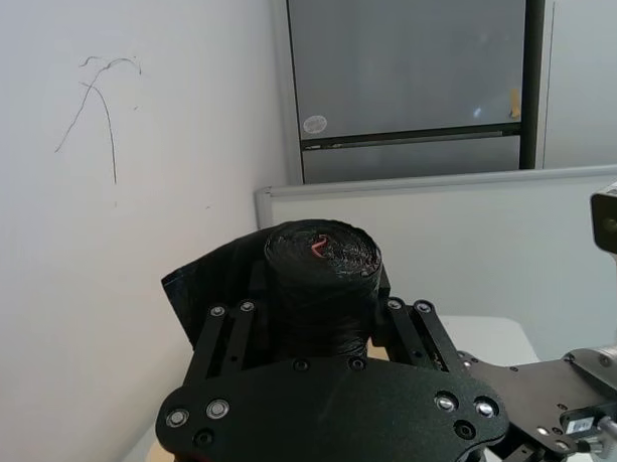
Operator: what depth is point (241, 168) at
Report lengths in mm. Answer in JSON.
Robot: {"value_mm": 861}
Operator: For this image, determine the depth of point (152, 356). Report lengths in mm. Answer in JSON.
Robot: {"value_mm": 530}
Operator: What's the distance to point (432, 91) from the camera position (mm)? Answer in JSON.
Robot: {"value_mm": 1178}
Operator: Along the viewing direction, how far away is point (60, 126) (mm)? Answer in JSON.
Robot: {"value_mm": 382}
Operator: What's the distance to point (482, 132) from the camera position (mm)? Answer in JSON.
Robot: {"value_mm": 1178}
